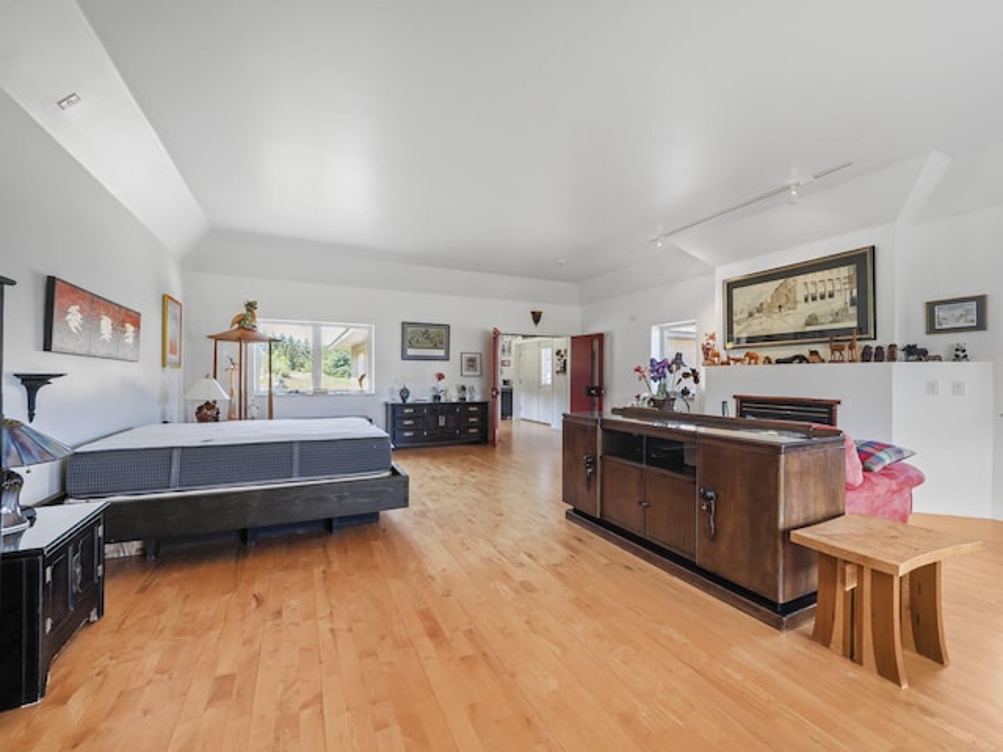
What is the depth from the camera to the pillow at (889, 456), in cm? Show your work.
Edges: (858, 454), (915, 454)
Physical span parallel to the image plane ≈ 36.7 cm
Span in the image = 915 − 858 = 57 px
Focal length ≈ 460 px
Distance = focal length × physical span / span in the image = 460 × 36.7 / 57 = 296.2 cm
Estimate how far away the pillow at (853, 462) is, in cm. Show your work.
Edges: (848, 434), (851, 489)
Physical span parallel to the image plane ≈ 30.8 cm
Span in the image = √((851 − 848)² + (489 − 434)²) = 55 px
Distance = focal length × physical span / span in the image = 460 × 30.8 / 55 = 257.6 cm
